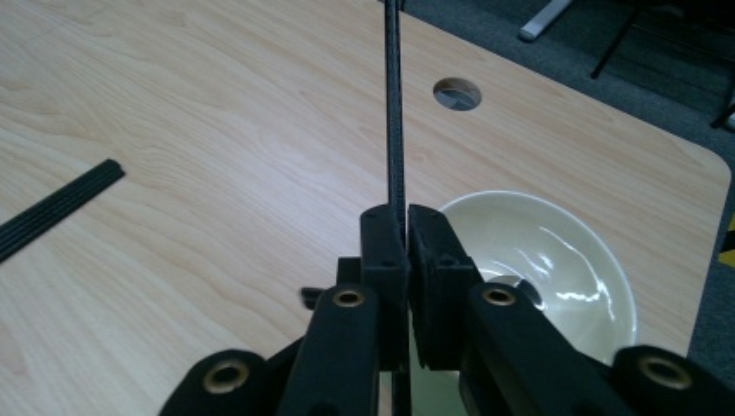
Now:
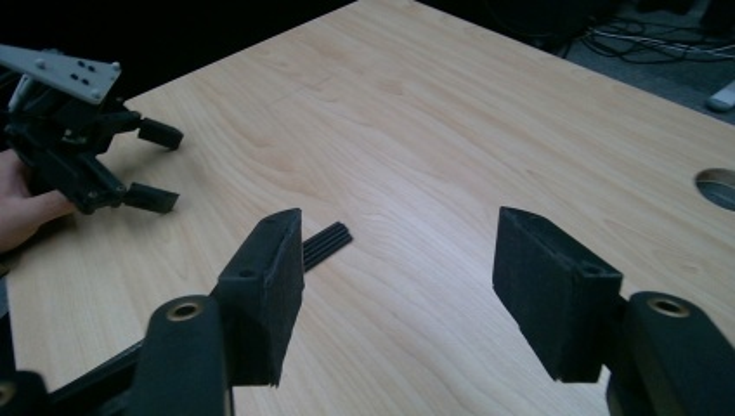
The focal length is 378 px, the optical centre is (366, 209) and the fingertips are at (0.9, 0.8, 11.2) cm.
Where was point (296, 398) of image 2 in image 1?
[61, 327]
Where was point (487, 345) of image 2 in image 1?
[250, 246]
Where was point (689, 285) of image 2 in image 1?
[416, 171]
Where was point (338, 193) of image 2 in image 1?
[111, 131]
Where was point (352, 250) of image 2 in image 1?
[124, 184]
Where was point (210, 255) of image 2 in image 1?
out of view
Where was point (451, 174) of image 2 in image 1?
[229, 101]
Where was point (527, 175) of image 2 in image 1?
[299, 96]
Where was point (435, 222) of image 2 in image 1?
[210, 148]
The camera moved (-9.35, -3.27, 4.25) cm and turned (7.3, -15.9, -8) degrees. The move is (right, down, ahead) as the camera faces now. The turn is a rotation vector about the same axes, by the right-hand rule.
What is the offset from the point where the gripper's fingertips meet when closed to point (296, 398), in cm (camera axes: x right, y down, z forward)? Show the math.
In image 1: (61, 327)
Lens distortion: small
Without the rotation = (61, 327) rotated by (-7.3, 15.9, 8) degrees = (184, 326)
Shift in x = 184 - 296 = -112 px
Pixels from centre = 184 - 366 = -182 px
Depth = (focal length * move right - pixels from centre * move ahead) / shift = (378 * (-9.35) - (-182) * 4.25) / (-112) = (-3534.3 - (-773.5)) / (-112) = -2760.8 / (-112) = 24.7 cm
Right of the camera ≈ -4.6 cm
Down from the camera ≈ 12.6 cm
Offset = (right, down, depth) - fingertips = (-4.6, 12.6, 24.7) - (0.9, 0.8, 11.2) = (-5.5, 11.8, 13.5) cm
If I closed now, would that point be between the fingertips? no
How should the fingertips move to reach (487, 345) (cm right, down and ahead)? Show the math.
In image 1: (250, 246)
Lens distortion: small
Without the rotation = (250, 246) rotated by (-7.3, 15.9, 8) degrees = (350, 284)
Shift in x = 350 - 487 = -137 px
Pixels from centre = 350 - 366 = -16 px
Depth = (focal length * move right - pixels from centre * move ahead) / shift = (378 * (-9.35) - (-16) * 4.25) / (-137) = (-3534.3 - (-68)) / (-137) = -3466.3 / (-137) = 25.3 cm
Right of the camera = (x - centre x) * depth / focal length = (487 - 366) * 25.3 / 378 = 8.1 cm
Down from the camera = (y - centre y) * depth / focal length = (345 - 209) * 25.3 / 378 = 9.1 cm
Offset = (right, down, depth) - fingertips = (8.1, 9.1, 25.3) - (0.9, 0.8, 11.2) = (7.2, 8.3, 14.1) cm
If I closed now, would that point be between the fingertips? no
